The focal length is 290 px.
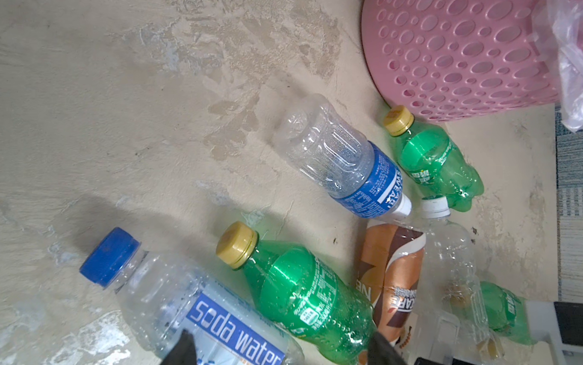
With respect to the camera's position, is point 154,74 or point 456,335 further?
point 456,335

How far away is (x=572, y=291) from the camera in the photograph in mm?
656

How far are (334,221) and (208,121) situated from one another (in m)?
0.162

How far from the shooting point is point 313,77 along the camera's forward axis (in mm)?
312

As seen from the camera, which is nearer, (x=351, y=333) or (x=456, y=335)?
(x=351, y=333)

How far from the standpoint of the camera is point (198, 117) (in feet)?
0.789

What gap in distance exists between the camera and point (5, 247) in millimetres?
169

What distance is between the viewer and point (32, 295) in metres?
0.174

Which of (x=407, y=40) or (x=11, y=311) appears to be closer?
(x=11, y=311)

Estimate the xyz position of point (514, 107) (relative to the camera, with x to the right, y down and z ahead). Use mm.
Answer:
(232, -73, 307)

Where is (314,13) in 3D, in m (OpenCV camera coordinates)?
(0.025, -0.177, 0.322)

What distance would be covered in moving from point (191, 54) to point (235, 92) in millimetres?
46

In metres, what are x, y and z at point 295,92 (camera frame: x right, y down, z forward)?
(0.003, -0.088, 0.297)

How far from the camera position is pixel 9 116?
17.5 centimetres

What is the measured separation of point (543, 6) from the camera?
214mm

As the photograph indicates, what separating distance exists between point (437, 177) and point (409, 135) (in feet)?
0.193

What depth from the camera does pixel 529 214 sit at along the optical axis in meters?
0.590

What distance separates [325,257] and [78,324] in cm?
21.1

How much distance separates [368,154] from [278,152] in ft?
0.277

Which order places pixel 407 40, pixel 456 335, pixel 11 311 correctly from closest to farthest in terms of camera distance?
1. pixel 11 311
2. pixel 407 40
3. pixel 456 335

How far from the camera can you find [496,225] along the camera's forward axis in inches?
20.01

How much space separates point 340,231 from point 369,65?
19.3cm

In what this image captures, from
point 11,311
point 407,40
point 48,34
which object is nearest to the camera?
point 11,311
